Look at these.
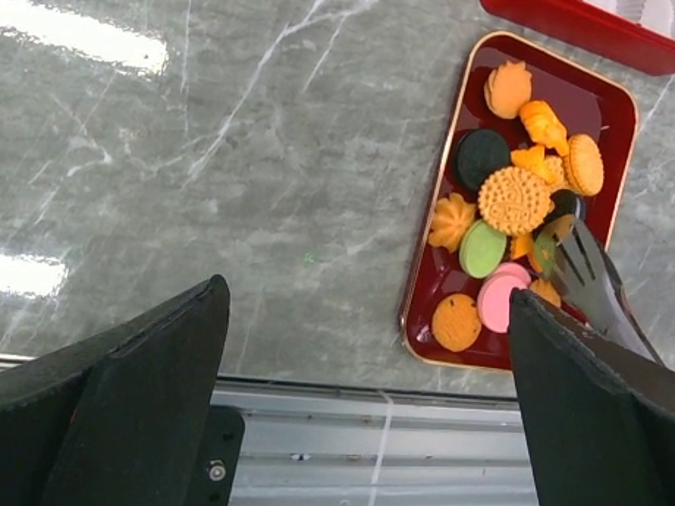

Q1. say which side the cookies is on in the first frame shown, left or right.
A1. right

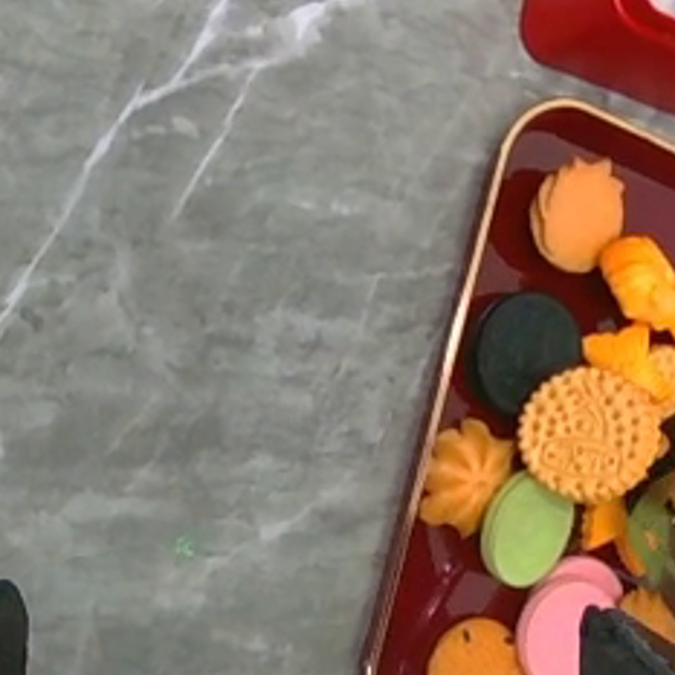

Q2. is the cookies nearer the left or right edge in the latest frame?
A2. right

